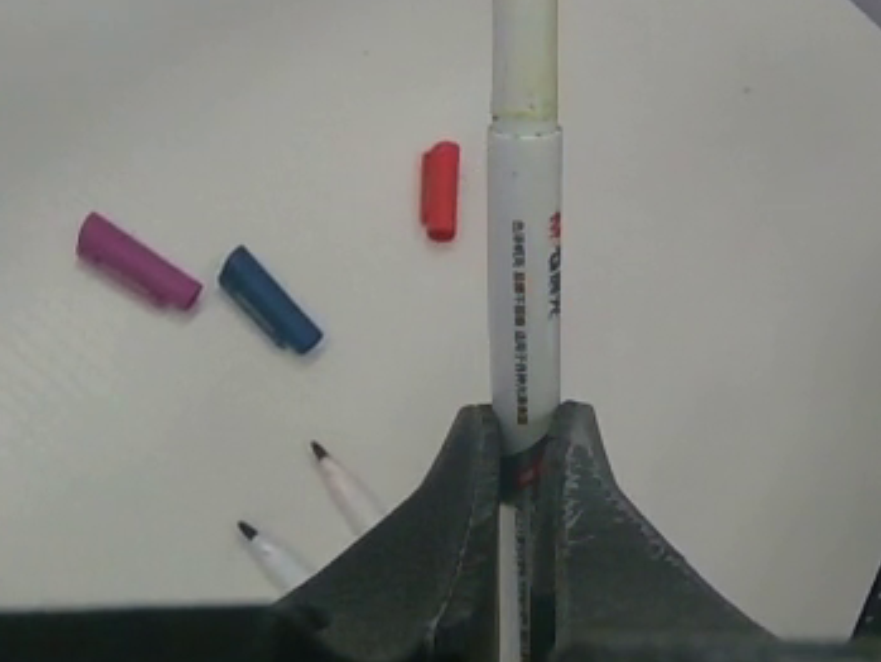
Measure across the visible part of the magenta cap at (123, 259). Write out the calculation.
Real size ≈ 4.2 cm
Endpoints: (80, 229), (192, 307)
Size in pixels = √((192 - 80)² + (307 - 229)²) = 136 px
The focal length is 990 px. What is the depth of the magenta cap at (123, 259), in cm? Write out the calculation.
Depth = focal length · real size / size in pixels = 990 · 4.2 / 136 = 30.6 cm
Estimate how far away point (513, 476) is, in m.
0.121
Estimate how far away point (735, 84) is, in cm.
50.8
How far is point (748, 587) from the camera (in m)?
0.365
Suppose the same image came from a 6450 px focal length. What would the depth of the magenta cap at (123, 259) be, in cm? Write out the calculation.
Depth = focal length · real size / size in pixels = 6450 · 4.2 / 136 = 199.2 cm
